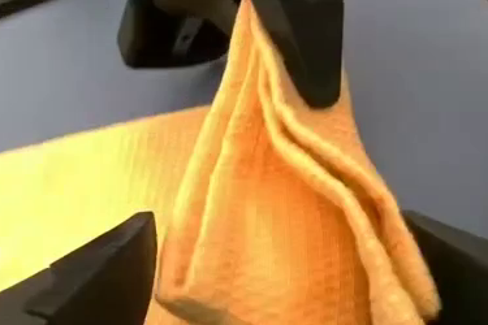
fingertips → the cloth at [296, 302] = 1.8 cm
